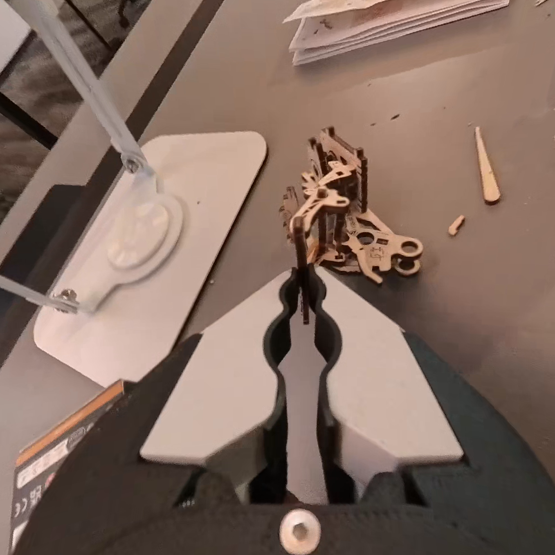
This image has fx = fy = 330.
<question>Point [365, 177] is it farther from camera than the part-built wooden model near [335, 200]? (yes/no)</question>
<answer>Yes</answer>
